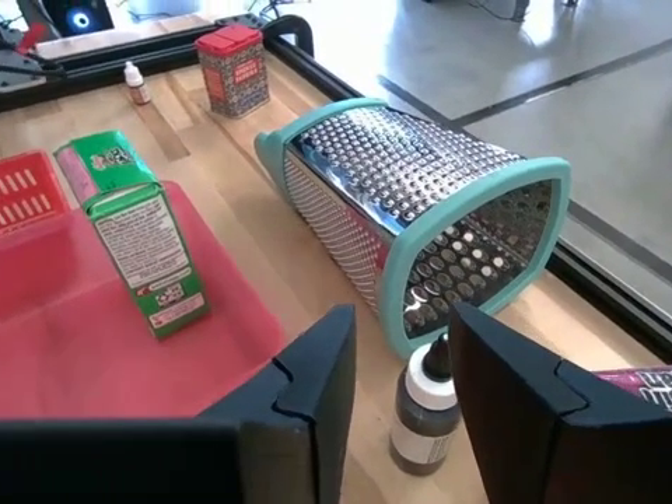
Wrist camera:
Q1. Find the gripper-frame vertical offset from the pointing axis to the small bottle at column 429, row 413. (in centimeters)
A1. 8.8 centimeters down.

Q2. Need to know: does aligning with the perforated shiny metal grater require a leftward move of the jaws? (yes/no)
A2. No.

Q3. In the left-right direction, how far is the small bottle at column 429, row 413 from the fingers? (in centimeters)
A3. 1.7 centimeters right.

Q4. What's the forward offset of the perforated shiny metal grater from the fingertips along the tool axis? (in centimeters)
A4. Approx. 13.8 centimeters.

Q5. Determine the axial distance between the fingertips and the small bottle at column 429, row 413. (in centimeters)
A5. Approx. 7.3 centimeters.

